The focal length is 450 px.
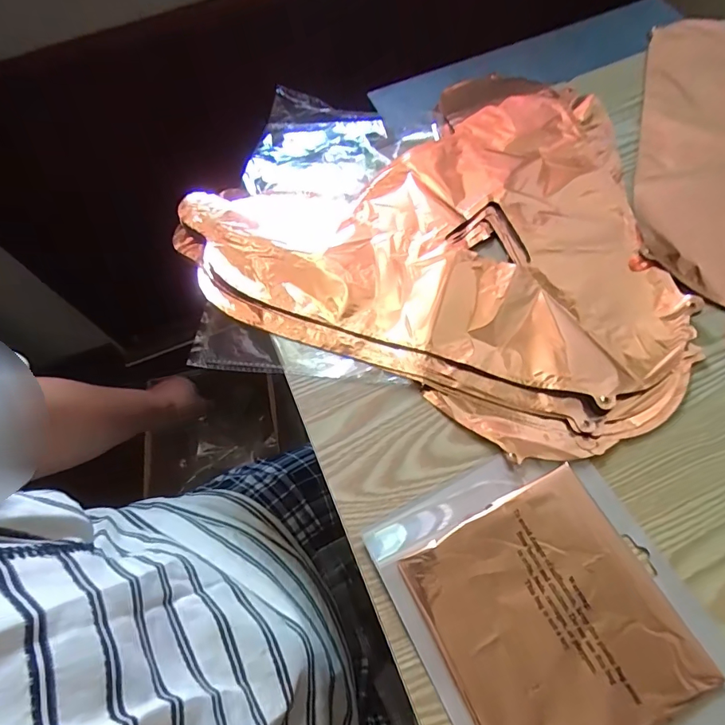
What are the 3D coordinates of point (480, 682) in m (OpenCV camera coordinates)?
(0.069, 0.186, 0.260)

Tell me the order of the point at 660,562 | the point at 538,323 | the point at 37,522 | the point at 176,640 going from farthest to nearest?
the point at 538,323 → the point at 660,562 → the point at 176,640 → the point at 37,522

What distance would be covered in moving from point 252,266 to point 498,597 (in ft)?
1.016

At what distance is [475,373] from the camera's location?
344mm

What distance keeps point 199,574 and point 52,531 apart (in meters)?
0.113

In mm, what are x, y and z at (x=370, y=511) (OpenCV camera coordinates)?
(5, 103, 308)

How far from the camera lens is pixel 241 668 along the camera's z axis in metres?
0.287

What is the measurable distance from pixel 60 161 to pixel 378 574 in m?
0.770

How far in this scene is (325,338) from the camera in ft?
1.209

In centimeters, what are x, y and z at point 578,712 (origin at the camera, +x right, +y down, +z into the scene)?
(12.0, 19.5, 24.9)

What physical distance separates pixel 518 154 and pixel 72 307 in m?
1.068

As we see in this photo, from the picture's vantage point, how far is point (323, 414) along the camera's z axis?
34.1cm

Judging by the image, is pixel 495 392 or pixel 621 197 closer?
pixel 495 392

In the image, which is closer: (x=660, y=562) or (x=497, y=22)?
(x=660, y=562)

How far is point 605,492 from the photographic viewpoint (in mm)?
305

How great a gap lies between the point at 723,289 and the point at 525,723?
14.04 inches

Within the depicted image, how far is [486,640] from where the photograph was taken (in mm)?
264

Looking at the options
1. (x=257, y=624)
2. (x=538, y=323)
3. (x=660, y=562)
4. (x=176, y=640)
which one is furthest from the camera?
(x=538, y=323)

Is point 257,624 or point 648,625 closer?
point 648,625

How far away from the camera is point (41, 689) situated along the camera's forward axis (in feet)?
0.584

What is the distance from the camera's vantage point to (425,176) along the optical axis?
0.422 meters

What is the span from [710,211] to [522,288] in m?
0.202

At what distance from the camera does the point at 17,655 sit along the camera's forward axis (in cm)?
17.6
